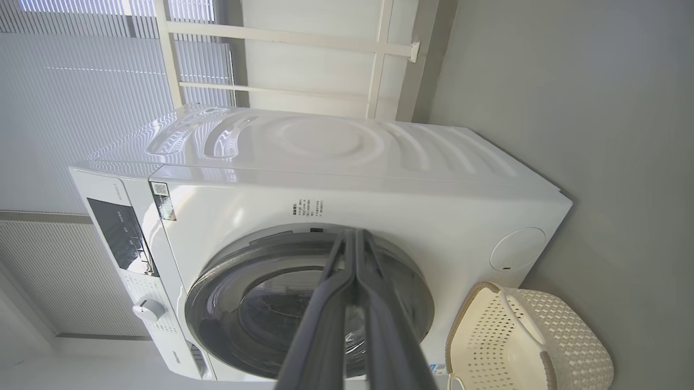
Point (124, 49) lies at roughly 0.99 meters from the camera.
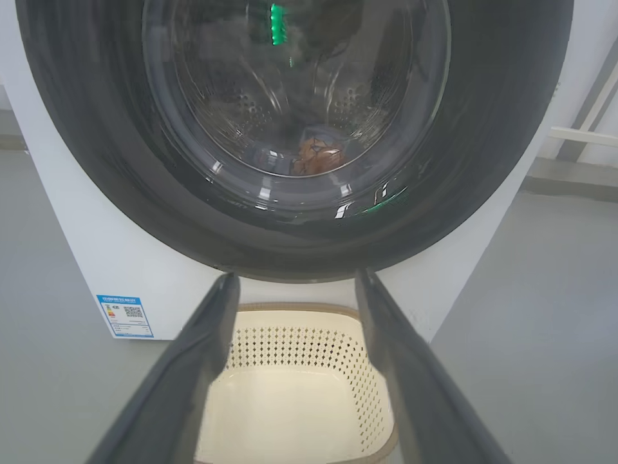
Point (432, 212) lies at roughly 0.37 meters from the camera.
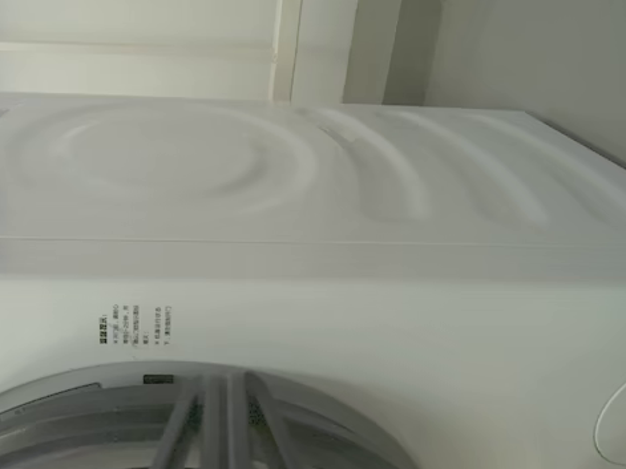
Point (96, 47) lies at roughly 1.10 meters from the camera.
